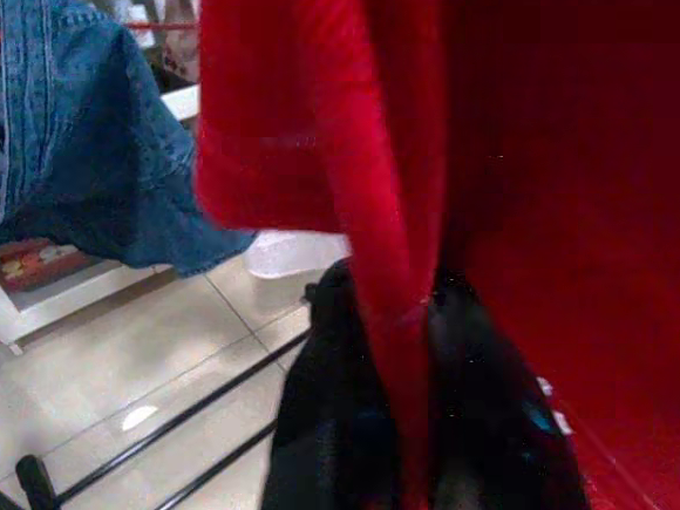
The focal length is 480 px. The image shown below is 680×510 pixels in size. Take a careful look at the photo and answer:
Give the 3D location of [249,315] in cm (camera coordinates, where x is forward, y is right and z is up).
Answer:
(111.4, -20.8, -14.1)

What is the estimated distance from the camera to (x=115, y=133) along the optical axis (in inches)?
17.57

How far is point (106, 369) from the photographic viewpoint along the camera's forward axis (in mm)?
1022

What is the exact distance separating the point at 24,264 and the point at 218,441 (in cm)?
58.1

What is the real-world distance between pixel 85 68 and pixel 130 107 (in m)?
0.06

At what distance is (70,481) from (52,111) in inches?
28.96

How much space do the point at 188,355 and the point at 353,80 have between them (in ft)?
3.44

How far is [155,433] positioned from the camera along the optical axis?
90.7cm

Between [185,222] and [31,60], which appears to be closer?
[31,60]

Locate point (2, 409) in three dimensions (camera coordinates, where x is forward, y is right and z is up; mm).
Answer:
(972, -665, -305)

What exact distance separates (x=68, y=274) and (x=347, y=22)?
47.44 inches

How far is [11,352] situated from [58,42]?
94.9cm

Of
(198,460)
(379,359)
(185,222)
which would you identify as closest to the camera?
(379,359)

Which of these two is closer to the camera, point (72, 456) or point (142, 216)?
point (142, 216)

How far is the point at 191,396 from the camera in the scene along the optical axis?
3.152 ft

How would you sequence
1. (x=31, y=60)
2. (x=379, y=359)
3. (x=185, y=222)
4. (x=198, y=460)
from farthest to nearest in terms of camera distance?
(x=198, y=460) > (x=185, y=222) > (x=31, y=60) > (x=379, y=359)

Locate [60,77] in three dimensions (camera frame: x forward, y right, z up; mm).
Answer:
(376, -216, 137)

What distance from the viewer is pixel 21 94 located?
368mm

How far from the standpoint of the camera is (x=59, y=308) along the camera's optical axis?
106.0 centimetres

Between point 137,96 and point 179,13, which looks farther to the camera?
point 179,13

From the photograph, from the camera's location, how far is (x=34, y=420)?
95.0cm

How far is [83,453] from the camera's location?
890mm

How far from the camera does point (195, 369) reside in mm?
1009
